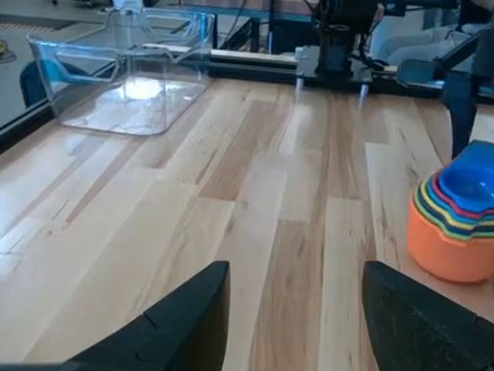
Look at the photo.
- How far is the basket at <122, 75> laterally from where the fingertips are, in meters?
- left: 0.175 m
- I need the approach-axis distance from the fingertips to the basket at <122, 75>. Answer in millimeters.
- roughly 412 mm
